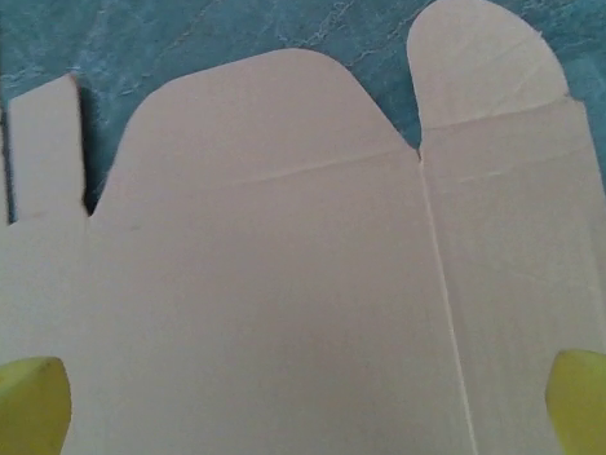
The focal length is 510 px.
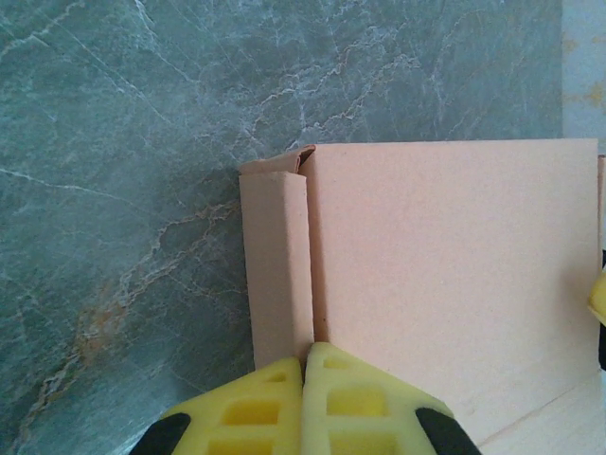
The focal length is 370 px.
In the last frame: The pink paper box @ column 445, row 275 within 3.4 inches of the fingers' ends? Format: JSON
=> {"result": true}
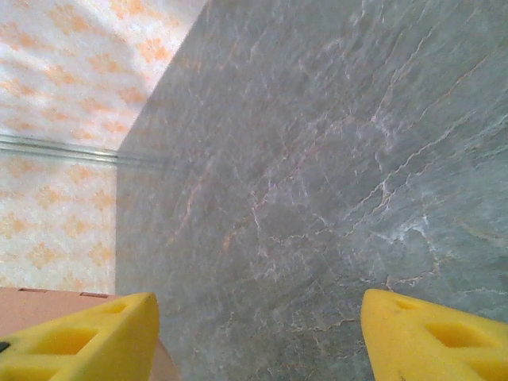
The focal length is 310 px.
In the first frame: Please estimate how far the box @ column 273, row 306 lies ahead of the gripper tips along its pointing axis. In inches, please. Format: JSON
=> {"result_in": 1.8}
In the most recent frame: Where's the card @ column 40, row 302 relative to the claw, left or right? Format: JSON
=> {"result": "left"}
